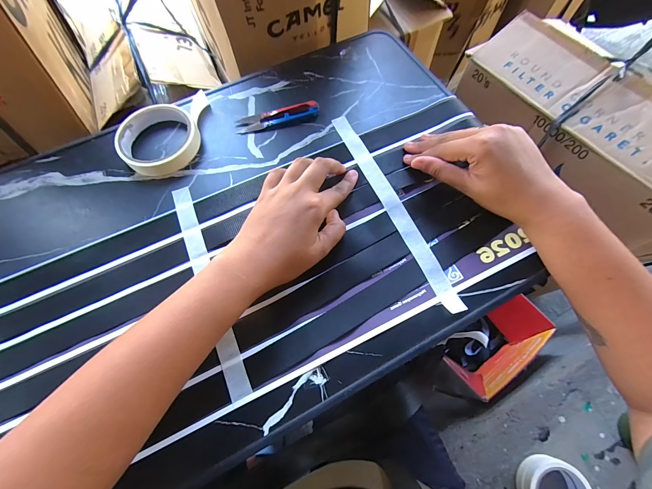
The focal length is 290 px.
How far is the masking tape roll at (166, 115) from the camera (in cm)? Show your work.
Opposite edges: (113, 140), (201, 140)
Actual size ≈ 10.7 cm
Apparent size = 201 - 113 = 88 px
Distance = focal length * actual size / apparent size = 290 * 10.7 / 88 = 35.3 cm
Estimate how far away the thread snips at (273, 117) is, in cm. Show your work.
Opposite edges: (238, 126), (319, 107)
Actual size ≈ 10.1 cm
Apparent size = sqrt((319 - 238)^2 + (126 - 107)^2) = 83 px
Distance = focal length * actual size / apparent size = 290 * 10.1 / 83 = 35.3 cm
